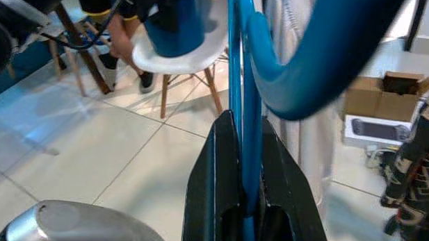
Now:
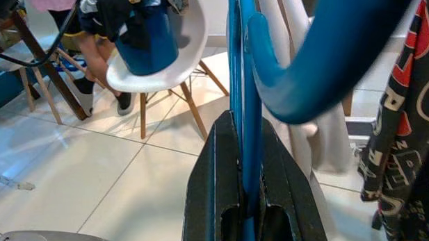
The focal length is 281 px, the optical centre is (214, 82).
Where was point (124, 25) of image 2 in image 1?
[154, 6]
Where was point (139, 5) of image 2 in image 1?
out of view
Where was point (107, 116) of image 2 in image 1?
[129, 92]
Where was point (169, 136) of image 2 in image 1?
[187, 118]
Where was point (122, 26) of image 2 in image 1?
[153, 6]
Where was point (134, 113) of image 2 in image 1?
[155, 92]
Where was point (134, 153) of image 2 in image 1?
[153, 131]
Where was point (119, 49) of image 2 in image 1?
[148, 29]
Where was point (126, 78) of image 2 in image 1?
[151, 58]
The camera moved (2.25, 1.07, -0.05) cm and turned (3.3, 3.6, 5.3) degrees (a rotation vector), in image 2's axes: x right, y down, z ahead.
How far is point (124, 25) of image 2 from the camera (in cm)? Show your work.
In image 1: (154, 6)
Lens distortion: small
Without the rotation = (154, 6) rotated by (-3.3, -3.6, -5.3) degrees = (130, 29)
Shift in x = 130 - 124 = 6 px, too small to triangulate
Depth by eye ≈ 92.2 cm
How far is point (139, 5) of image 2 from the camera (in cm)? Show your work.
In image 1: out of view, so can't triangulate
Depth by eye ≈ 90.3 cm
